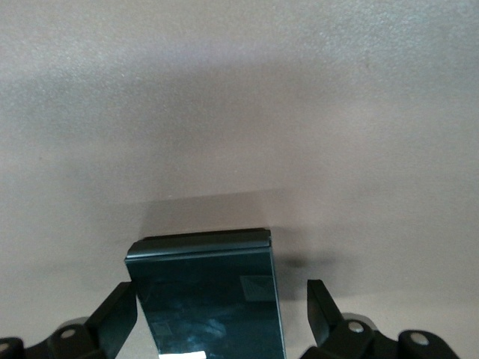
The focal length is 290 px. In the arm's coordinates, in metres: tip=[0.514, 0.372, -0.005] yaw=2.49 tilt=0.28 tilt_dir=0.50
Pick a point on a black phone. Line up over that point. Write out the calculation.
Black phone: at (206, 299)
Going straight down, the gripper lands at: (222, 286)
Error right in the picture: about -0.003 m
Error up in the picture: about 0.011 m, after correcting for the viewing angle (in raw pixels, the point is below the landing spot)
Picture right, in the arm's axes = (cos(yaw), sin(yaw)) = (cos(2.49), sin(2.49)) = (-0.795, 0.606)
Picture up, in the arm's axes = (-sin(yaw), cos(yaw)) = (-0.606, -0.795)
Move = error right * picture right + error up * picture up = -0.003 * (-0.795, 0.606) + 0.011 * (-0.606, -0.795) = (-0.004, -0.011) m
Target = tip + move = (0.514, 0.372) + (-0.004, -0.011) = (0.510, 0.361) m
Length of the move = sqrt((-0.004)^2 + (-0.011)^2) = 0.012 m
Lined up already (within 0.02 m)? 0.012 < 0.02, so yes
